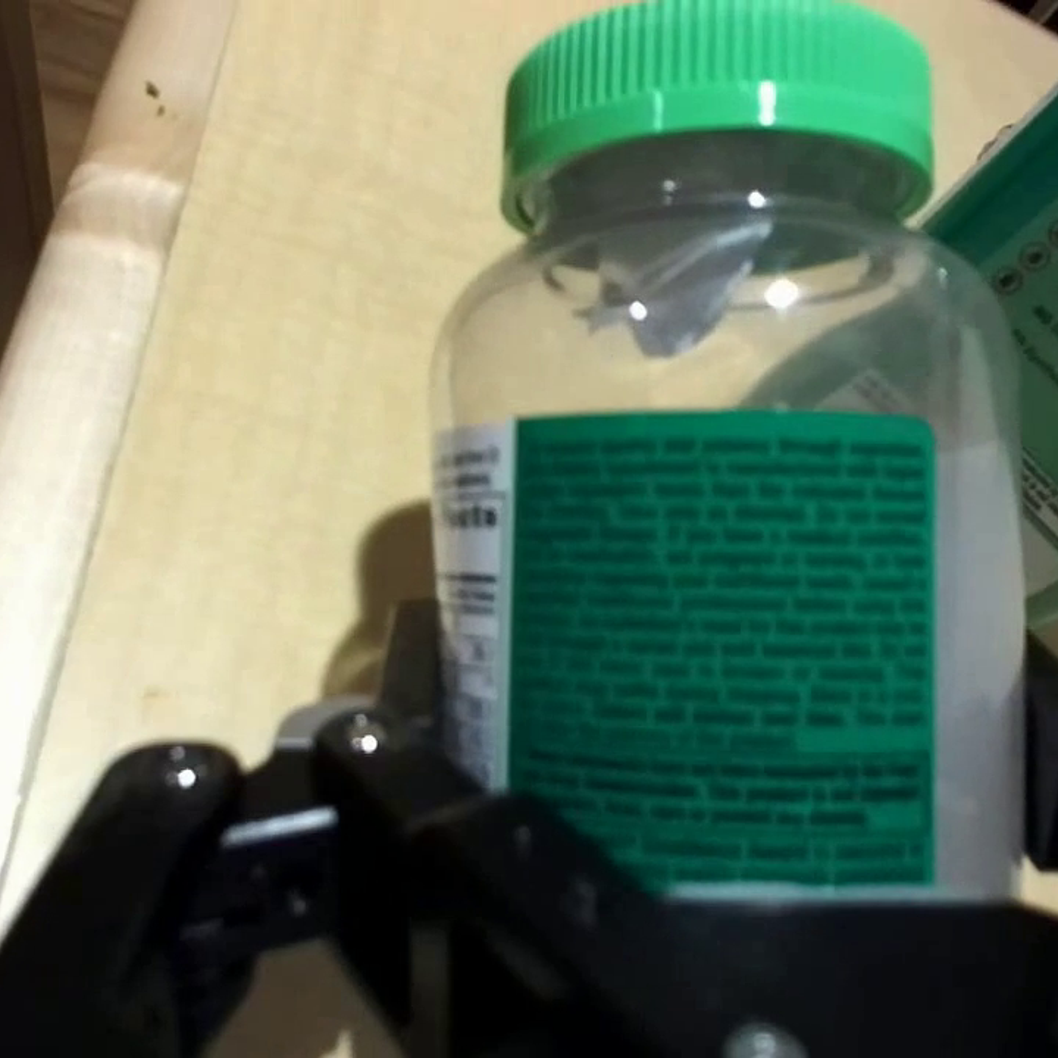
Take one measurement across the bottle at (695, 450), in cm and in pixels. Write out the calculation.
Physical size ≈ 6.8 cm
Edges: (434, 455), (1016, 446)
Apparent size = √((1016 − 434)² + (455 − 446)²) = 582 px
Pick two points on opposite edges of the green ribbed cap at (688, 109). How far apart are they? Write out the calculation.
Physical size ≈ 5.1 cm
Edges: (506, 118), (929, 99)
Apparent size = √((929 − 506)² + (118 − 99)²) = 423 px
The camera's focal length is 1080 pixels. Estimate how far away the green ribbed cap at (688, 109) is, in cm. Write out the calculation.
Distance = focal length × physical size ÷ apparent size = 1080 × 5.1 ÷ 423 = 13.0 cm
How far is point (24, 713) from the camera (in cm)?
18.4
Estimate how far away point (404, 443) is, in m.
0.250
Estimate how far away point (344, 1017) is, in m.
0.180
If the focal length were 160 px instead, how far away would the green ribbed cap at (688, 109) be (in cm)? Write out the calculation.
Distance = focal length × physical size ÷ apparent size = 160 × 5.1 ÷ 423 = 1.9 cm
